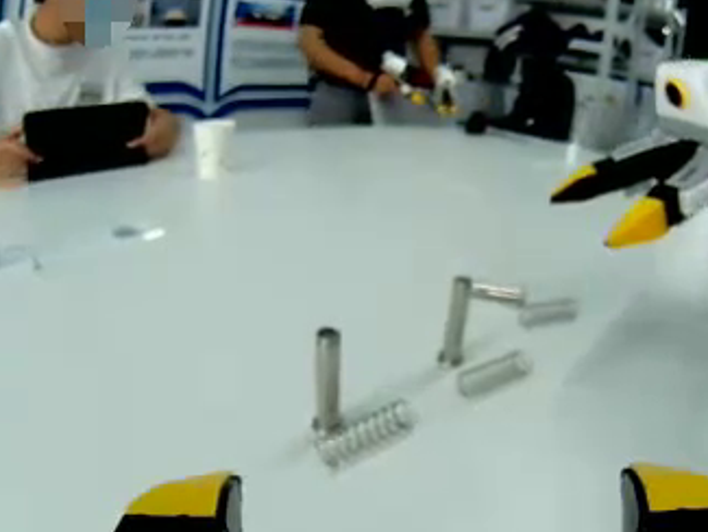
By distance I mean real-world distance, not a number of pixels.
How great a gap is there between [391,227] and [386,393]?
0.292 m

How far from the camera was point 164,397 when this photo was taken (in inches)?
9.44

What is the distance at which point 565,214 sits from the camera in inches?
25.24

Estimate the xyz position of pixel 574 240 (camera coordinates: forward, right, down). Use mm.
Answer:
(529, 273, -31)

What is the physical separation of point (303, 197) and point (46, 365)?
41.9 centimetres

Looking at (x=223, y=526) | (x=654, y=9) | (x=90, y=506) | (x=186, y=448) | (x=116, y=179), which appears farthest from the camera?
(x=654, y=9)

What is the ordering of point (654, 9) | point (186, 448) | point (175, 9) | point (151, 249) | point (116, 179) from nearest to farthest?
1. point (186, 448)
2. point (151, 249)
3. point (116, 179)
4. point (175, 9)
5. point (654, 9)

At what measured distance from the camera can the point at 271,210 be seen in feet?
1.831

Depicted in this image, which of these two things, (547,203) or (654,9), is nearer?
(547,203)

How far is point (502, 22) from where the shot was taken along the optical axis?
231.6 centimetres

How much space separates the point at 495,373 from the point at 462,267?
0.593 feet

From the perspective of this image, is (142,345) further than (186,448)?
Yes

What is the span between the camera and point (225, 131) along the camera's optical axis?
27.16 inches

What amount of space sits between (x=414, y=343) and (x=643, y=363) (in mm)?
172

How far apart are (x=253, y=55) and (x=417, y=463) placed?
94.58 inches

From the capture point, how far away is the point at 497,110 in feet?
7.745

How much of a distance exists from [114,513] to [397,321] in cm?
23.2

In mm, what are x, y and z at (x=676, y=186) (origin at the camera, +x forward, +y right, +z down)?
(257, 219, -55)

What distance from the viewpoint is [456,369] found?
0.924 ft

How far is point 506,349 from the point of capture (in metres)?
0.303

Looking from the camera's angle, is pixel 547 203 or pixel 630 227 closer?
pixel 630 227

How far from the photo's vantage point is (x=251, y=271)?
1.299 feet

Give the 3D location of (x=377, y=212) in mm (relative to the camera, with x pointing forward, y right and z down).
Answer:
(569, 29, -66)
